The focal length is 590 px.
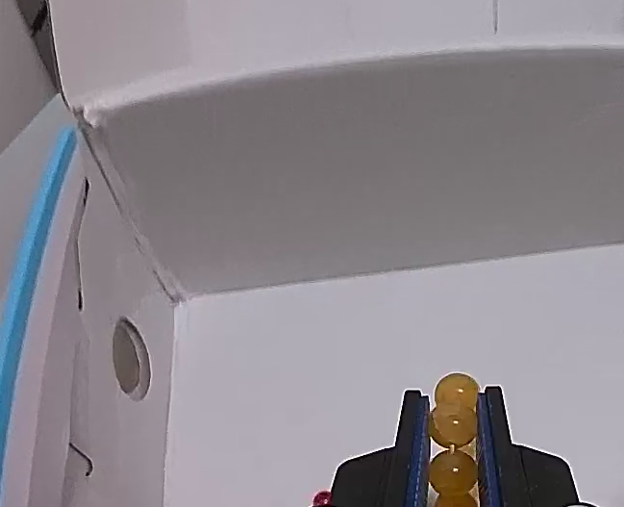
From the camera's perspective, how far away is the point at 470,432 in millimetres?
111

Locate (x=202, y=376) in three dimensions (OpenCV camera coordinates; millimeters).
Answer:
(-54, 58, 277)

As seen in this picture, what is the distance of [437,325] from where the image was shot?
27.2 cm

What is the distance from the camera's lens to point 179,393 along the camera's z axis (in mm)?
273

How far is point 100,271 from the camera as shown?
0.227 meters

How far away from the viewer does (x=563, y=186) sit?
0.252 metres

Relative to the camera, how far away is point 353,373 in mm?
264

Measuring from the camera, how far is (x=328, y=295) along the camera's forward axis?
29.3 centimetres

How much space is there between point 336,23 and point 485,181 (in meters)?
0.227

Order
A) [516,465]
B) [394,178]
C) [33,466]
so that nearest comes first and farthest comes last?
1. [516,465]
2. [33,466]
3. [394,178]

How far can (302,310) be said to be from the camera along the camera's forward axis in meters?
0.290

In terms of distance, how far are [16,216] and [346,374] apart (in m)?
0.281

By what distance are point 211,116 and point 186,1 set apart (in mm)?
235

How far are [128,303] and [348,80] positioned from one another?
131mm

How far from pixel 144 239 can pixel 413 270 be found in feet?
0.436

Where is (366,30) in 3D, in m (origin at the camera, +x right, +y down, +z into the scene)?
(0.035, -0.166, 0.419)

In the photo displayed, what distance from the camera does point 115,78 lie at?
0.260 metres

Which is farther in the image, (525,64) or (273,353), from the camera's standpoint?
(273,353)

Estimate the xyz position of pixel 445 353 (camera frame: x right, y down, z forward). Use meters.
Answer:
(0.060, 0.046, 0.263)

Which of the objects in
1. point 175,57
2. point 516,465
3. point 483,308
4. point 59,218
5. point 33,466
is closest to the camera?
point 516,465

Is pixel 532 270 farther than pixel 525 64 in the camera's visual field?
Yes

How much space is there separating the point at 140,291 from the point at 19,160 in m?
0.273

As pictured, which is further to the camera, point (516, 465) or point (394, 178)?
point (394, 178)
